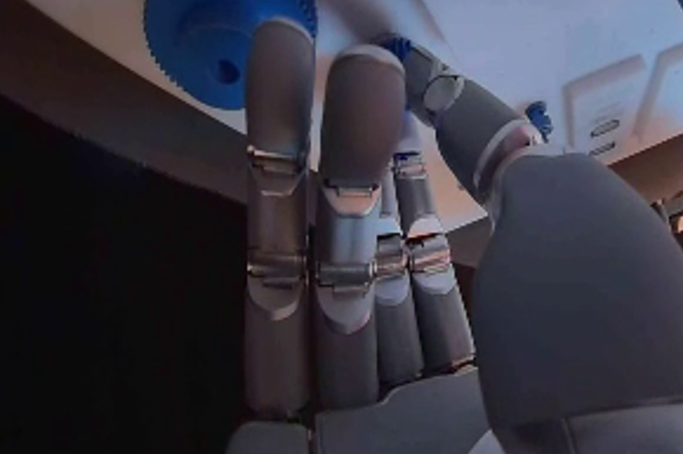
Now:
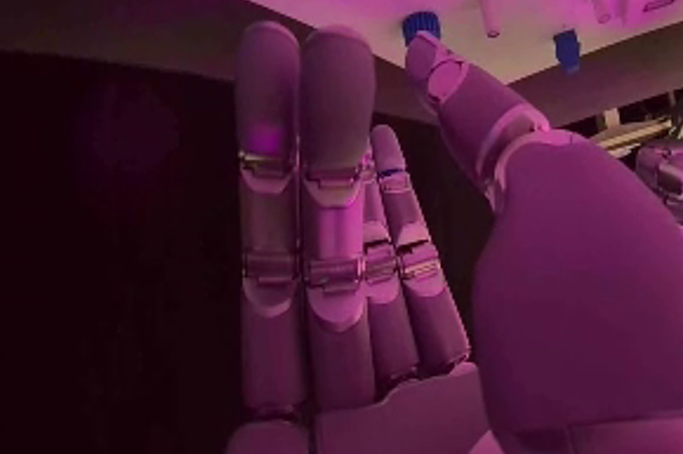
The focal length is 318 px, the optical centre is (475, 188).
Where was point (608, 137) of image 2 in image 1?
hidden
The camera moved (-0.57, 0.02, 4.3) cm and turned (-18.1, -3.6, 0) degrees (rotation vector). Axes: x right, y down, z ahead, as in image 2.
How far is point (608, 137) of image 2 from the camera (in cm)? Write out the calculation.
In image 1: hidden, so can't triangulate
Estimated depth: about 154.2 cm
